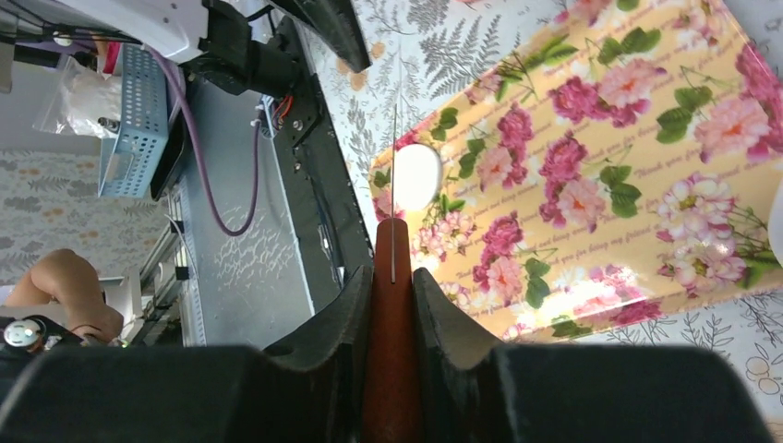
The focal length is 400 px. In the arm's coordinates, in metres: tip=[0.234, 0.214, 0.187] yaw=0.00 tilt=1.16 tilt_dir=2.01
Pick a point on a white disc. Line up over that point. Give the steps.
White disc: at (416, 175)
Going straight down, the gripper lands at: (576, 271)
Offset right in the image ≈ -0.141 m
Offset up in the image ≈ 0.090 m
Image right, in the arm's axes = (cos(yaw), sin(yaw)) = (cos(0.00), sin(0.00)) = (1.000, 0.000)
Image up, in the arm's axes = (-sin(yaw), cos(yaw)) = (0.000, 1.000)
Move = offset right * image right + offset up * image up = -0.141 * (1.000, 0.000) + 0.090 * (0.000, 1.000) = (-0.141, 0.090) m
Goal = tip + move = (0.234, 0.214) + (-0.141, 0.090) = (0.093, 0.304) m
Distance to move = sqrt((-0.141)^2 + 0.090^2) = 0.167 m
Lined up before moving (within 0.02 m)? 0.167 >= 0.02, so no
